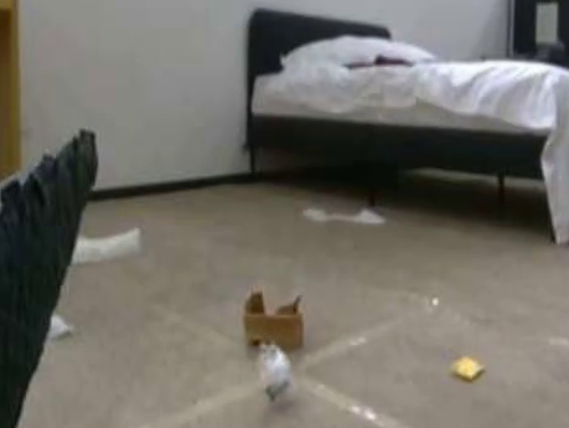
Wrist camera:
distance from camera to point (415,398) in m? 1.21 m
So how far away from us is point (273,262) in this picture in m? 2.11 m
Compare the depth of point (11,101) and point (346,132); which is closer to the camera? point (11,101)
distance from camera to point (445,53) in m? 5.18 m
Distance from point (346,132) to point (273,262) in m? 1.24 m
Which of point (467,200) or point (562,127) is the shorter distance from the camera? point (562,127)
